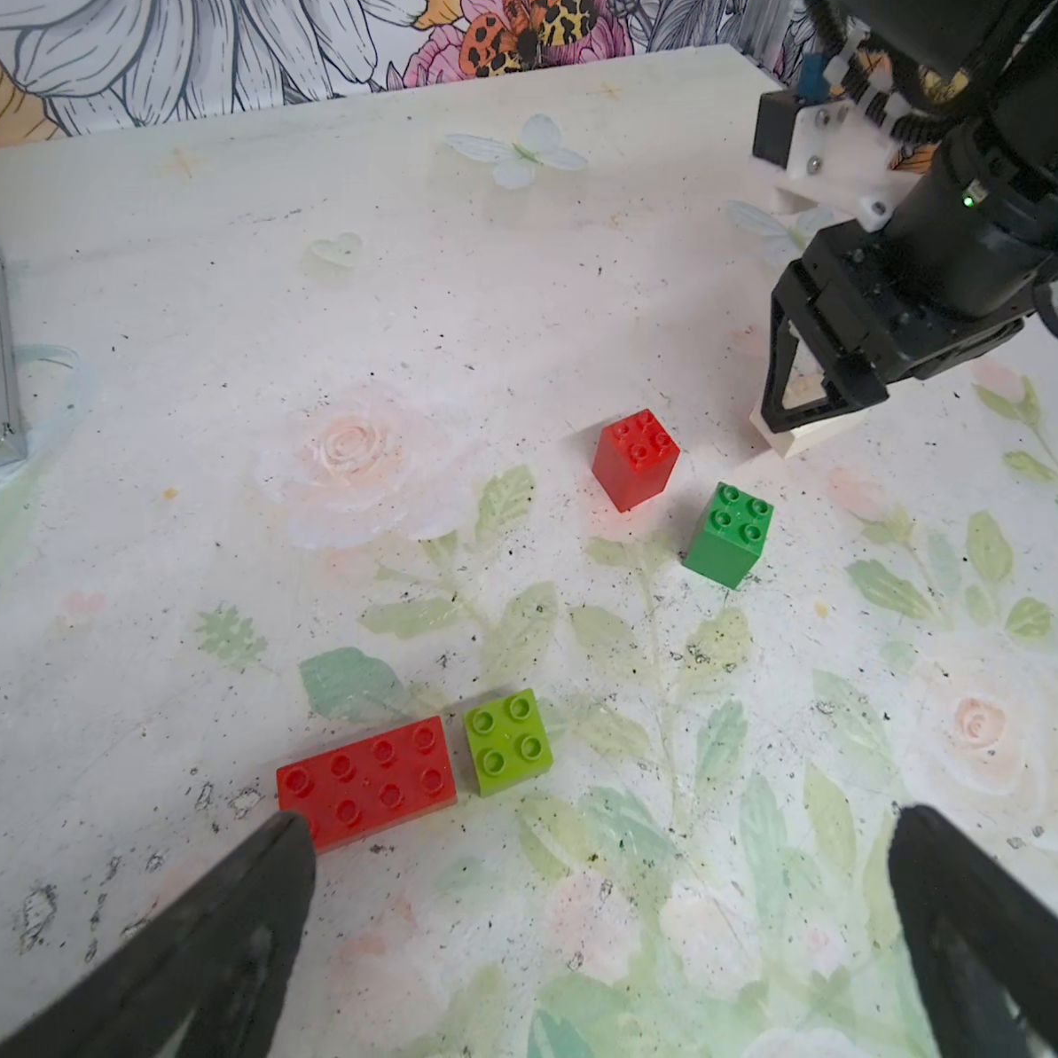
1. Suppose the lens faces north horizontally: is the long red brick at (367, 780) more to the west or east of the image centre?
west
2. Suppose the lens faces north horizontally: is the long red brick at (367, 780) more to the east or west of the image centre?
west
